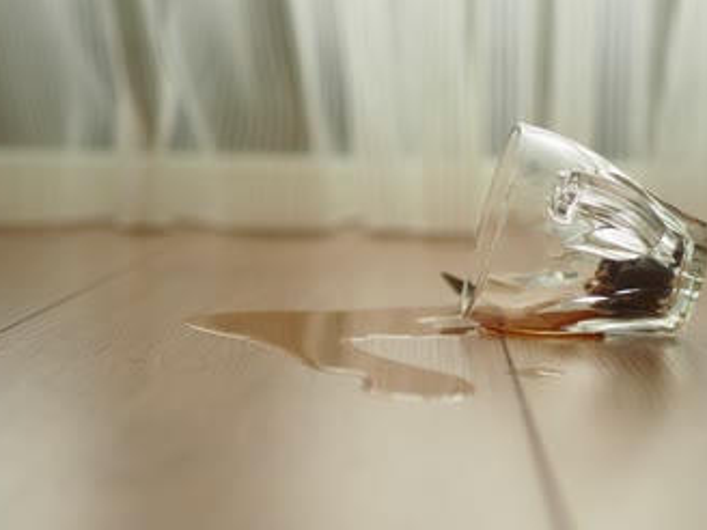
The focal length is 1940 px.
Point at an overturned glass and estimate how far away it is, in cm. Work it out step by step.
Pixel: (580, 246)
Opposite edges: (483, 216), (701, 285)
Apparent span = √((701 − 483)² + (285 − 216)²) = 229 px
Actual span ≈ 9.0 cm
Depth = focal length × actual span ÷ apparent span = 1940 × 9.0 ÷ 229 = 76.2 cm
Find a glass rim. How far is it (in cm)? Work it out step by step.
Pixel: (492, 218)
Opposite edges: (464, 315), (520, 123)
Apparent span = √((520 − 464)² + (315 − 123)²) = 200 px
Actual span ≈ 7.9 cm
Depth = focal length × actual span ÷ apparent span = 1940 × 7.9 ÷ 200 = 76.6 cm
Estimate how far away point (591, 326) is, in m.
0.76
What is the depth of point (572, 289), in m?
0.76
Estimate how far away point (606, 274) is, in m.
0.75
